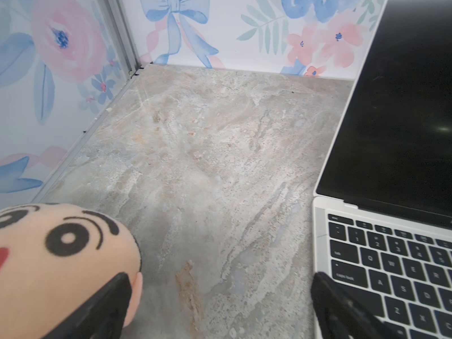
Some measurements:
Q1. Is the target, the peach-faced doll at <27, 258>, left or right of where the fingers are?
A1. left

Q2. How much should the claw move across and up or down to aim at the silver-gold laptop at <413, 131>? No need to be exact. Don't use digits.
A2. right seven inches, then up two inches

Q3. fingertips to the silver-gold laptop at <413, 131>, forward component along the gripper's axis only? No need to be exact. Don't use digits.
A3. four inches

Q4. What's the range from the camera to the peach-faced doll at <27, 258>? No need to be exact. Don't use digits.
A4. four inches

